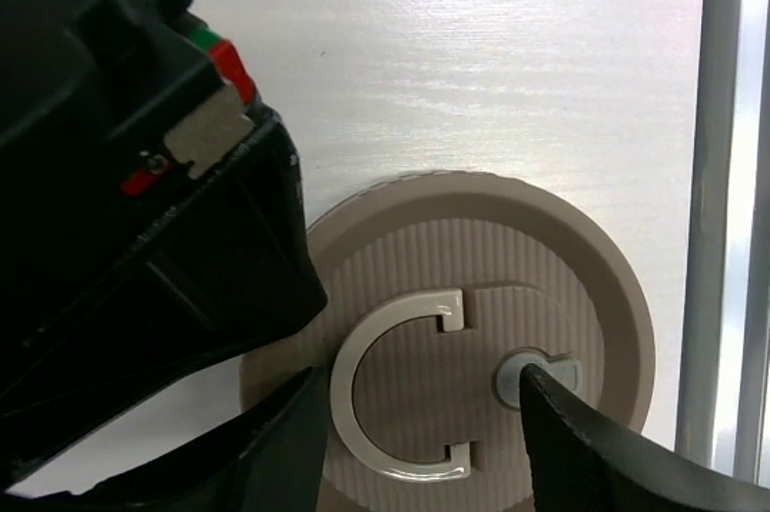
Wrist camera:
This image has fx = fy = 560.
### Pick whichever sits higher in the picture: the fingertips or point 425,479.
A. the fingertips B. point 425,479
A

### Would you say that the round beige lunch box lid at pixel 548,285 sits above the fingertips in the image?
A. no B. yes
B

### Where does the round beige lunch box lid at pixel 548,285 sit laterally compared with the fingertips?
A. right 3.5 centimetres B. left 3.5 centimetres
A

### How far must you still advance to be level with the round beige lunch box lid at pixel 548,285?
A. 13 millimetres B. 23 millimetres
B

